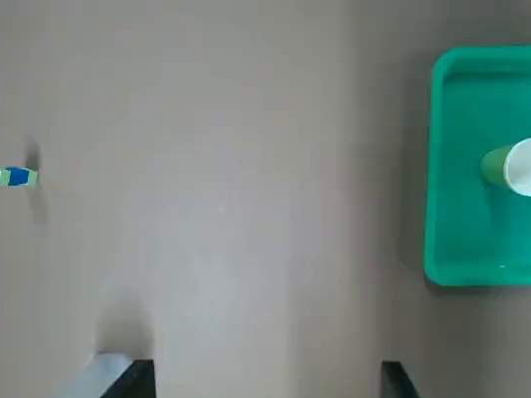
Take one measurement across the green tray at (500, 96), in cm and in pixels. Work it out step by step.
Physical span ≈ 33.5 cm
Edges: (514, 46), (514, 283)
Span in pixels = 283 - 46 = 237 px
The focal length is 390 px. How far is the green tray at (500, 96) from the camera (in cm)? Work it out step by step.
Depth = focal length · physical span / span in pixels = 390 · 33.5 / 237 = 55.1 cm
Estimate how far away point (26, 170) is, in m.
0.561
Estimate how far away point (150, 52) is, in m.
0.544
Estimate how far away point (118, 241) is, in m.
0.602
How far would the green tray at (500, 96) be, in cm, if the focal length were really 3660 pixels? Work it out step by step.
Depth = focal length · physical span / span in pixels = 3660 · 33.5 / 237 = 517.3 cm
